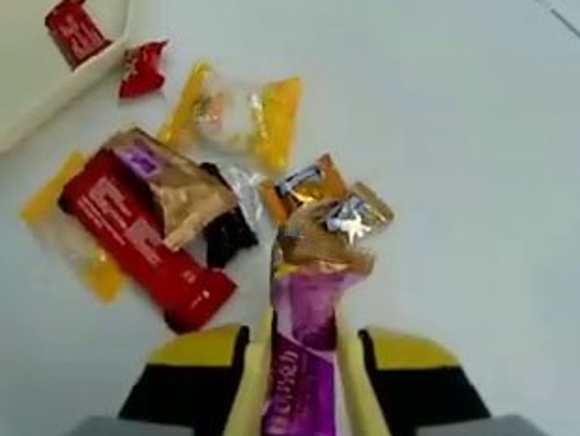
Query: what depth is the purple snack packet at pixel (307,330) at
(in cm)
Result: The purple snack packet at pixel (307,330) appears at a camera distance of 13.8 cm.
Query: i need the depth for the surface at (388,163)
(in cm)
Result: The distance from the camera to the surface at (388,163) is 21.0 cm.
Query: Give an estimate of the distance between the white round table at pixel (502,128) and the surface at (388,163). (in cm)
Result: The vector from the white round table at pixel (502,128) to the surface at (388,163) has a length of 8.4 cm.
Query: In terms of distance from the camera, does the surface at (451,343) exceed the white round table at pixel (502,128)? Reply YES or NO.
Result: NO
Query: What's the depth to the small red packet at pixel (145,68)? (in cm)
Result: Seen from the camera, the small red packet at pixel (145,68) lies at a depth of 21.4 cm.
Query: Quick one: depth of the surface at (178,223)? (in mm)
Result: The range from the camera to the surface at (178,223) is 175 mm.
